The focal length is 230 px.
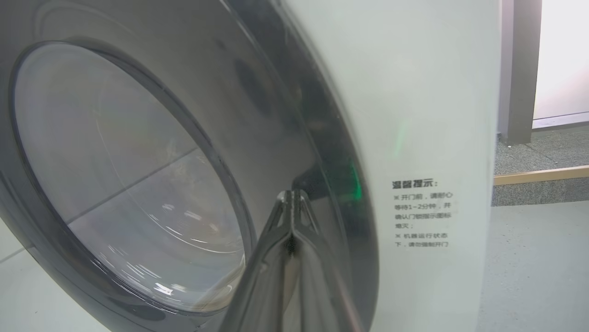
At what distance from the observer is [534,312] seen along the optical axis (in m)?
0.447

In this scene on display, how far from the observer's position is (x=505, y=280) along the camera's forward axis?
1.733 ft

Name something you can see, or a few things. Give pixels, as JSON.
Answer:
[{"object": "washing machine door", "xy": [137, 151]}]

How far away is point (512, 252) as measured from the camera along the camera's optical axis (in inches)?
23.11

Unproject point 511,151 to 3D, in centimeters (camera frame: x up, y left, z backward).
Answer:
(4.9, -79.8, -79.5)

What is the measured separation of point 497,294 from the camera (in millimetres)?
505

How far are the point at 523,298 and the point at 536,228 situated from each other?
0.277 metres

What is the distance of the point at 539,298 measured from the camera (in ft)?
1.534

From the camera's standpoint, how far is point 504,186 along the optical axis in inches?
30.65

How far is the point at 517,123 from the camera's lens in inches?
34.52

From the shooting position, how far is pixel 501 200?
0.772 m

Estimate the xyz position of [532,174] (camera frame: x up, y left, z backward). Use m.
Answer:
(-0.033, -0.827, -0.740)
